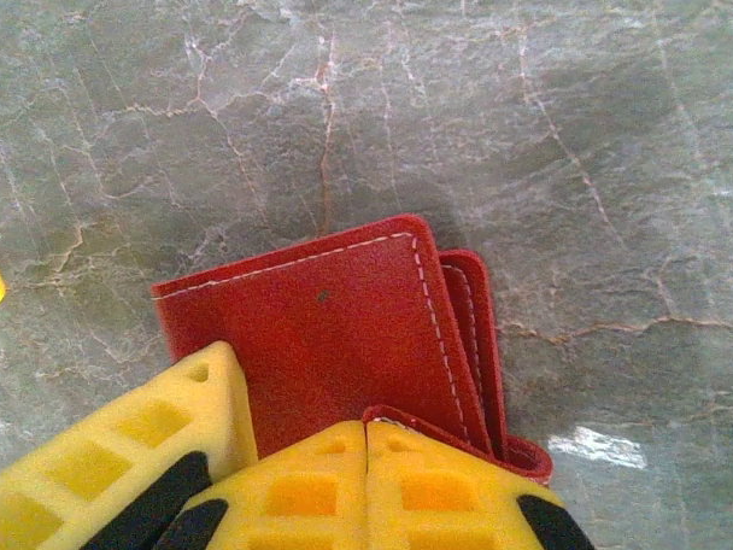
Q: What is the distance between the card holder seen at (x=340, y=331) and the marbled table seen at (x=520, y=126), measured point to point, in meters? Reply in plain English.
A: Straight-line distance, the card holder seen at (x=340, y=331) to the marbled table seen at (x=520, y=126): 0.052 m.
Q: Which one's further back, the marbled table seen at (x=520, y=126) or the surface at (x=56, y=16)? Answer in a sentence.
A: Depth comparison of the marbled table seen at (x=520, y=126) and the surface at (x=56, y=16): the farther is the surface at (x=56, y=16).
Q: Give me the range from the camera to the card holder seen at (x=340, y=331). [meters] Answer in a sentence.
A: The distance from the camera to the card holder seen at (x=340, y=331) comes out to 0.097 m.
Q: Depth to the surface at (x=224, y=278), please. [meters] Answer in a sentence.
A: Looking through the camera, the surface at (x=224, y=278) is about 0.106 m away.
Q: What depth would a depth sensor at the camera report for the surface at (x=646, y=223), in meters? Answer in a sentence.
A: Measured from the camera, the surface at (x=646, y=223) is 0.081 m away.
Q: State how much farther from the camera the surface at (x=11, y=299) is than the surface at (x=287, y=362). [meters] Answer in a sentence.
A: Depth-wise, the surface at (x=11, y=299) exceeds the surface at (x=287, y=362) by 0.051 m.
